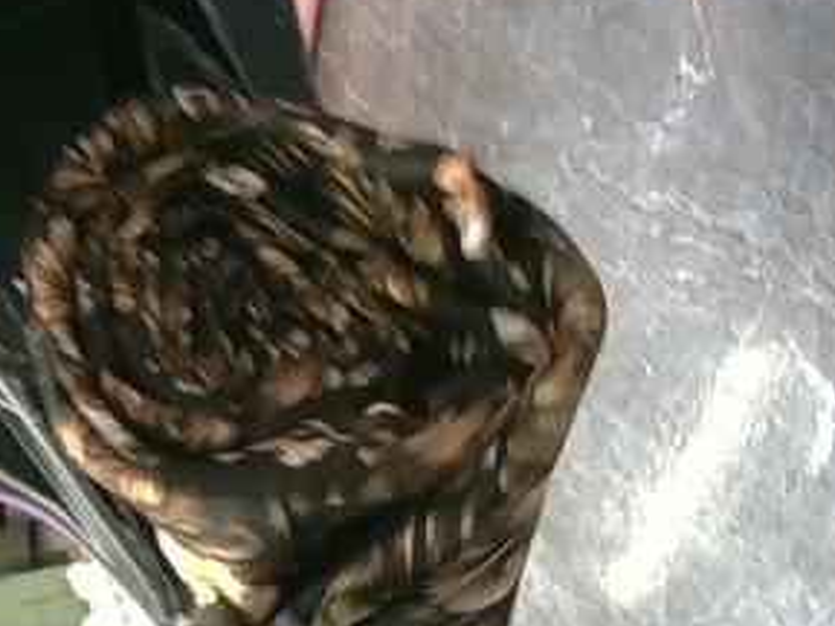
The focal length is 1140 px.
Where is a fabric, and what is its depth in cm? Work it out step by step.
Pixel: (317, 340)
Endpoints: (30, 296), (552, 464)
Span in the image = sqrt((552 - 30)**2 + (464 - 296)**2) = 548 px
True span ~ 6.5 cm
Distance = focal length * true span / span in the image = 1140 * 6.5 / 548 = 13.5 cm
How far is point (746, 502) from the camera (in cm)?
25.1
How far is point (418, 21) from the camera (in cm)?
35.2
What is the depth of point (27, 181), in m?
0.19
